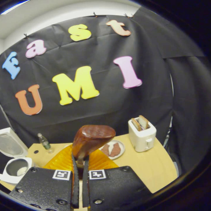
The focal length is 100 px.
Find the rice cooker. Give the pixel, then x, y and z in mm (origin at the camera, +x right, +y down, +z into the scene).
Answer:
[14, 167], at (-512, 453, 240)

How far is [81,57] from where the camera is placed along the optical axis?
2.321ft

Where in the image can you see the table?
(153, 167)

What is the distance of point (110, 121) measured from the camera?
83.9 cm

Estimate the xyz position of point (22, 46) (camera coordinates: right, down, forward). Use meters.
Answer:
(-0.799, -0.772, 0.504)

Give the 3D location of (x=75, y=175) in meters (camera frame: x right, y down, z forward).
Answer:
(-0.020, 0.069, 0.058)

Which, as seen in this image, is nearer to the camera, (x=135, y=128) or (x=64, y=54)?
(x=135, y=128)

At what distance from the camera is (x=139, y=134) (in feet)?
1.591

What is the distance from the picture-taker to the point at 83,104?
2.591 ft

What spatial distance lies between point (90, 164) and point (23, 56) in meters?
1.115

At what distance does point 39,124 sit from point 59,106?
330 mm

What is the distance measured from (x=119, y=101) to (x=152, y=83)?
0.399 metres

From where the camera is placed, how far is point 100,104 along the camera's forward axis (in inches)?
31.56

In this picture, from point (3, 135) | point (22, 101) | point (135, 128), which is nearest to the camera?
point (3, 135)

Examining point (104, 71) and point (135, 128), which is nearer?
point (135, 128)

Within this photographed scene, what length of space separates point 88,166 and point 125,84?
2.559 feet

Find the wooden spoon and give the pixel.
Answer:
(93,138)

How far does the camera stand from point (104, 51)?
2.330 ft

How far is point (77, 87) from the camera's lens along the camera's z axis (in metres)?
0.760

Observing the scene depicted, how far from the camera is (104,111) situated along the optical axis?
32.15 inches
